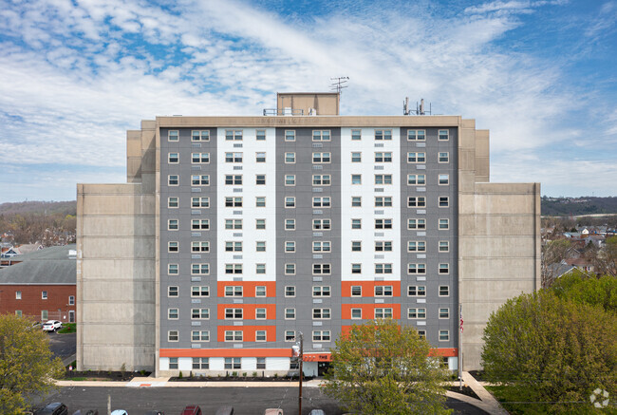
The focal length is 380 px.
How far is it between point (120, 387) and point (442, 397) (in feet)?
103

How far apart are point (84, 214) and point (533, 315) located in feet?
154

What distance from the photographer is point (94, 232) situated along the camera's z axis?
4281cm

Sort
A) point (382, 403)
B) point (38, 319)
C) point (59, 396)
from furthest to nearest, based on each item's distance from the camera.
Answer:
point (38, 319) → point (59, 396) → point (382, 403)

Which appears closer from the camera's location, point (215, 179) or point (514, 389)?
point (514, 389)

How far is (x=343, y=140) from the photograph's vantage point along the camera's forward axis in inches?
1649

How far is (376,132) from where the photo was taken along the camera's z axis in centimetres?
4203

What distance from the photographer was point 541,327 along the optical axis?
97.5 ft

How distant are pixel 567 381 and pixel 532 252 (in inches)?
740

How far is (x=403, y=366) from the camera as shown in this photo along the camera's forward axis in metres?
28.6

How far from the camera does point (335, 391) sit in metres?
29.2

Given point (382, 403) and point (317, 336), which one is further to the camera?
point (317, 336)

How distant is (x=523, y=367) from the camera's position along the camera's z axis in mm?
29312

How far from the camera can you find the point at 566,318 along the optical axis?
2886 centimetres

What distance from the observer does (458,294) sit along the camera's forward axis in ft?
135

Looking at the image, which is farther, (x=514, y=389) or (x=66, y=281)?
(x=66, y=281)

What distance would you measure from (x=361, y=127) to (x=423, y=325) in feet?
75.0

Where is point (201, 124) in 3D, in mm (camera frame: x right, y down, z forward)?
(-11845, -9160, 41625)

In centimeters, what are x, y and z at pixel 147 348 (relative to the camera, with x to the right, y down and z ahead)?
(-1814, 1595, 4231)

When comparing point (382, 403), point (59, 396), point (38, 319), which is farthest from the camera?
point (38, 319)

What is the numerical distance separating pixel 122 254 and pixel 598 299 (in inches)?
1986

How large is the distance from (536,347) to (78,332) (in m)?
45.6

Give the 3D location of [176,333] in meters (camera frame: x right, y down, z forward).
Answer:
(-14.60, 13.92, 41.38)
